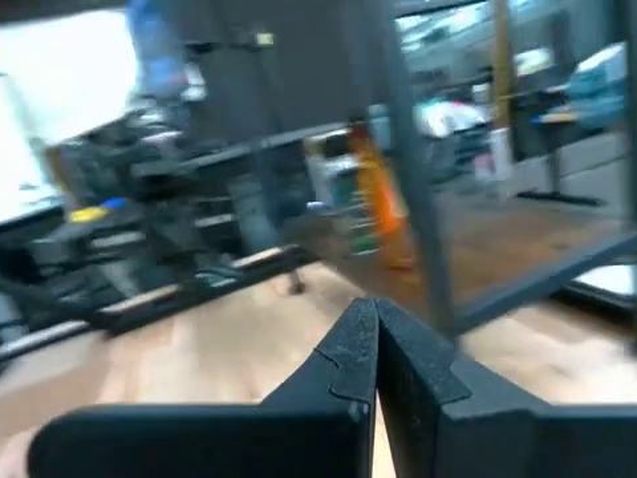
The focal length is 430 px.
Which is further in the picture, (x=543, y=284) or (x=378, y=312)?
(x=543, y=284)

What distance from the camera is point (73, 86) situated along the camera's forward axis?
118.74 inches

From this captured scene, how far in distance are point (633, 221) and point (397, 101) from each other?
0.686 feet

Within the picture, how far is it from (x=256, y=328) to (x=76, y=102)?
122.34 inches

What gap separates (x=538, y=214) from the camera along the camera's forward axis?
386 mm

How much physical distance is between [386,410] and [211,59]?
170.7 cm

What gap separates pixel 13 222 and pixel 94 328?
283.6 cm

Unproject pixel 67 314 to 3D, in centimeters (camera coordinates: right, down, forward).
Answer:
(-39.4, 11.8, 67.6)

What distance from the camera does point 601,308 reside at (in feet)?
1.325

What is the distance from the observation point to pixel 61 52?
2.985 m

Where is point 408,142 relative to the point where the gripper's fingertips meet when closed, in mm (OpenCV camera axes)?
(35, -72, 124)

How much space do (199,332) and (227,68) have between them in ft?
4.065

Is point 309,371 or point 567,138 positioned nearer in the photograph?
point 309,371

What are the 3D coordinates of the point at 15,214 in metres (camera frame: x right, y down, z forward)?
(-2.101, -0.170, 2.997)

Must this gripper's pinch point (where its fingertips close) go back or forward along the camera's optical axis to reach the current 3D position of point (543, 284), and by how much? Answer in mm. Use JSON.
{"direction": "forward", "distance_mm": 167}

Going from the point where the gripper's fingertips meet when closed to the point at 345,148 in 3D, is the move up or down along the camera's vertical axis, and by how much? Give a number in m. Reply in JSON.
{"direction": "up", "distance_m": 0.118}

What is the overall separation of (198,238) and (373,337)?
529 millimetres

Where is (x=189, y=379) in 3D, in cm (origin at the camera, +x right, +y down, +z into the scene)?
(-15.2, 16.5, 50.5)

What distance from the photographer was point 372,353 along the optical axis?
73mm

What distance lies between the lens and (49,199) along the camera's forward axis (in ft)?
9.973

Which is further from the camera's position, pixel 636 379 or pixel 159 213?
pixel 159 213

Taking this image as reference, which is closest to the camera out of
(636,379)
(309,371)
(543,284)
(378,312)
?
(309,371)

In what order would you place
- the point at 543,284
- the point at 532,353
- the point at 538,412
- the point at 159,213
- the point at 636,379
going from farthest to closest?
1. the point at 159,213
2. the point at 532,353
3. the point at 636,379
4. the point at 543,284
5. the point at 538,412

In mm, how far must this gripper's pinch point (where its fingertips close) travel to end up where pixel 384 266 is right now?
264

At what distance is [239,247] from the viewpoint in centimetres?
120.1

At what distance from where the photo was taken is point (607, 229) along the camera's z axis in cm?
31.7

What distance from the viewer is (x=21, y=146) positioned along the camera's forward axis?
3.017m
